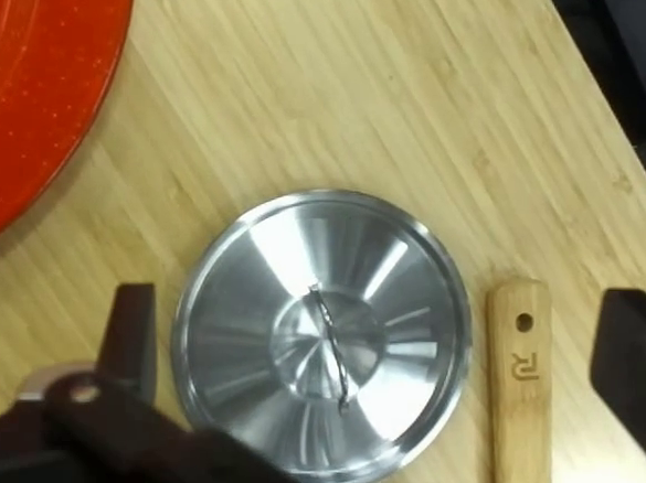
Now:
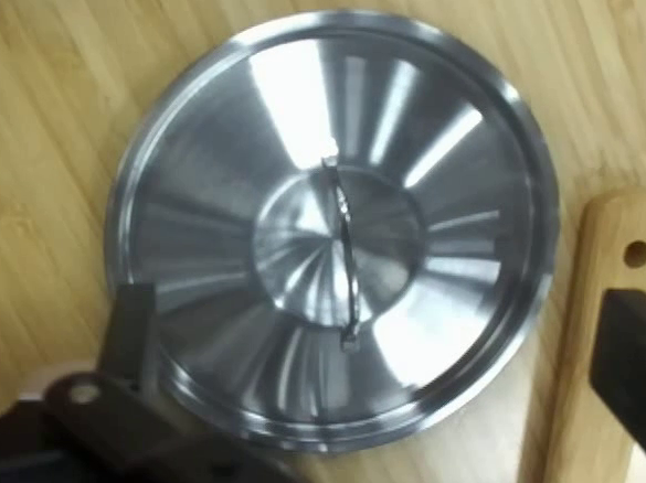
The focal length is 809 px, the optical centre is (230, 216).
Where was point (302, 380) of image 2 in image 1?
[315, 441]
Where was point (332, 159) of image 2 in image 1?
[315, 286]
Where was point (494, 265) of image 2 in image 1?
[432, 344]
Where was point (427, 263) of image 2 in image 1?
[388, 348]
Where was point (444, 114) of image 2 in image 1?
[382, 247]
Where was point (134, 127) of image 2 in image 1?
[183, 281]
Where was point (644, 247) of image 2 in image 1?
[528, 317]
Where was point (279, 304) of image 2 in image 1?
[293, 388]
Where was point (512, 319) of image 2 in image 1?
[452, 377]
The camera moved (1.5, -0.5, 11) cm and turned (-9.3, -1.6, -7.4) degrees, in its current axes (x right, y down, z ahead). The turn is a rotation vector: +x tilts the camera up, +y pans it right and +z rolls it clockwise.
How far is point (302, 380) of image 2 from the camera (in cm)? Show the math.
Same point in image 1: (315, 441)
Lens distortion: small
Without the rotation = (315, 441) rotated by (9.3, 1.6, 7.4) degrees = (314, 315)
Parallax in y = 315 - 380 = -65 px
Pixels from centre = 315 - 216 = 99 px
Depth = (focal length * move down - pixels from centre * move ahead) / parallax = (809 * (-0.5) - 99 * 11) / (-65) = (-404.5 - 1089) / (-65) = -1493.5 / (-65) = 23.0 cm
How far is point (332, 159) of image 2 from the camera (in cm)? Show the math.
Same point in image 1: (315, 286)
Lens distortion: small
Without the rotation = (315, 286) rotated by (9.3, 1.6, 7.4) degrees = (336, 167)
Parallax in y = 167 - 159 = 8 px, too small to triangulate
Depth: about 21.2 cm
